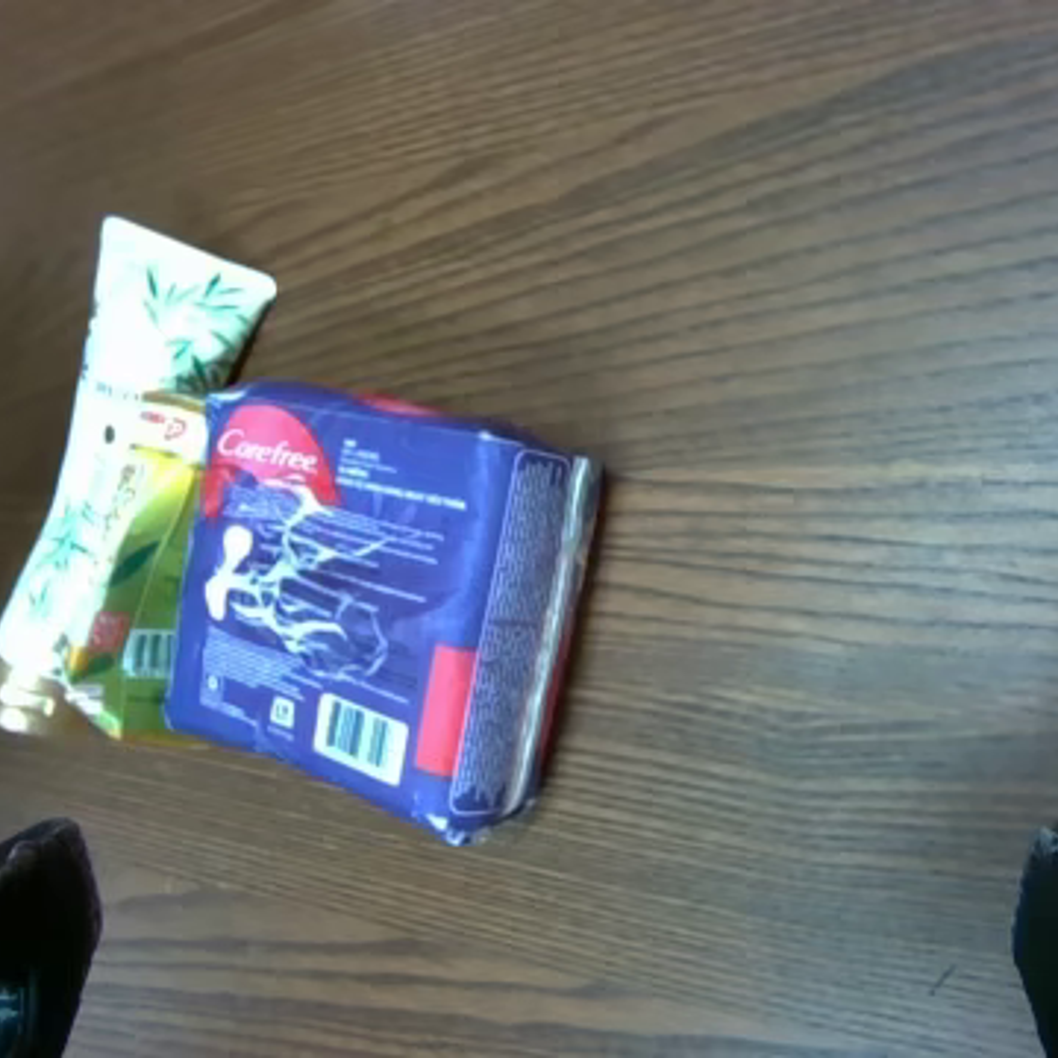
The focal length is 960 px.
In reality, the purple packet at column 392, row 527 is 131 millimetres wide.
